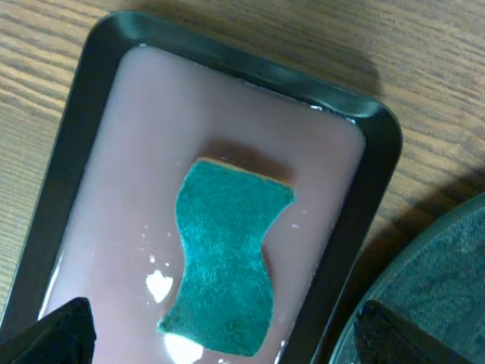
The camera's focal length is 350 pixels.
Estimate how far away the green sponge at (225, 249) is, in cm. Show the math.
Real span ≈ 11.5 cm
Edges: (207, 347), (241, 169)
Span in the image = √((241 − 207)² + (347 − 169)²) = 181 px
Distance from the camera = focal length × real span ÷ span in the image = 350 × 11.5 ÷ 181 = 22.2 cm
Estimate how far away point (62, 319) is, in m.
0.078
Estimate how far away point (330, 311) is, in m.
0.210
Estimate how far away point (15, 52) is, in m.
0.233
